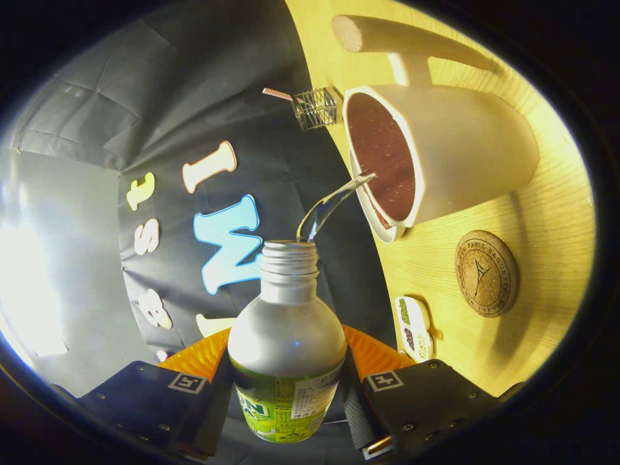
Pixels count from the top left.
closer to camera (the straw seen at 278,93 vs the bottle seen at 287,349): The bottle
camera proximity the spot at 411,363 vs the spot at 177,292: The spot at 411,363
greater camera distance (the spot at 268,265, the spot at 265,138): The spot at 265,138
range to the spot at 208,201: 734 mm
